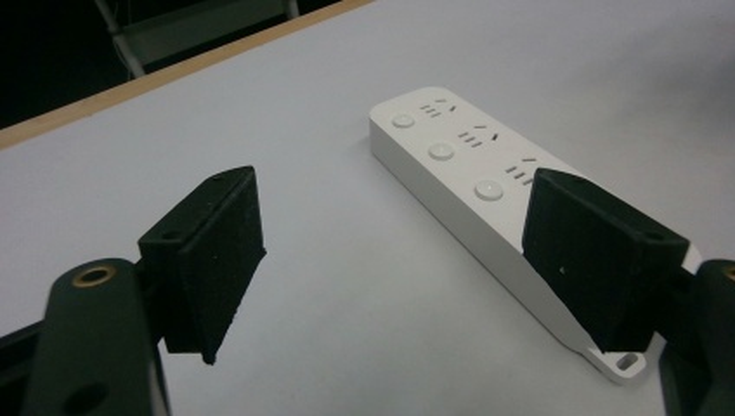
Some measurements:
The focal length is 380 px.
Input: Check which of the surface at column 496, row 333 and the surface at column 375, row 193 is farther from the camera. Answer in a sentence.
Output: The surface at column 375, row 193 is further.
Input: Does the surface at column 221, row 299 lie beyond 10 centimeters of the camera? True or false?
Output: false
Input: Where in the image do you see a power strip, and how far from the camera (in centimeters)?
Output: column 468, row 182, 21 centimeters
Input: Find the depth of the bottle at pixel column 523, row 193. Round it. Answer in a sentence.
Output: This image doesn't seem to have a bottle in it.
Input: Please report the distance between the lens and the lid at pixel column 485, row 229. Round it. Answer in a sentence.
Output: The camera can't see the lid from here.
